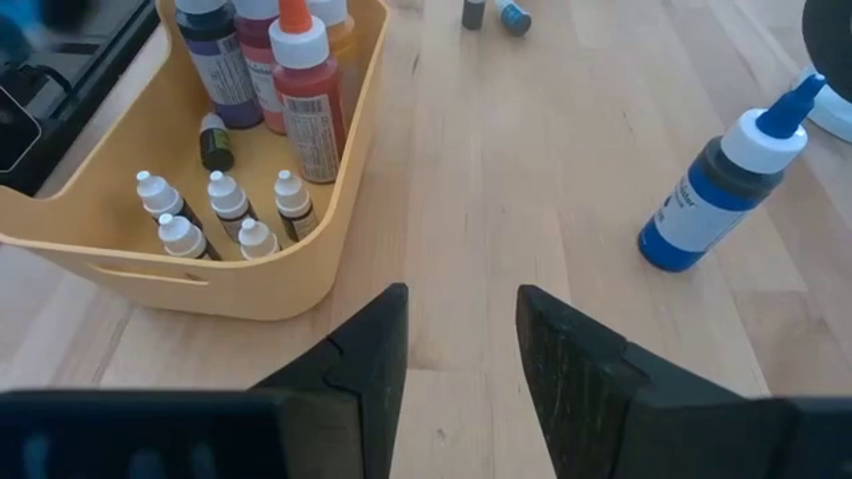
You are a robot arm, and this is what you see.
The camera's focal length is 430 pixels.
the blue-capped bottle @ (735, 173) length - 10.6 centimeters
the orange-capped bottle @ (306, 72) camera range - 21.0 centimeters
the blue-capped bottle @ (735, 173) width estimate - 3.5 centimeters
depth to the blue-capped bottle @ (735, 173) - 19.0 centimeters
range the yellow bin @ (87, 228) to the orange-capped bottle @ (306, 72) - 13.1 centimeters
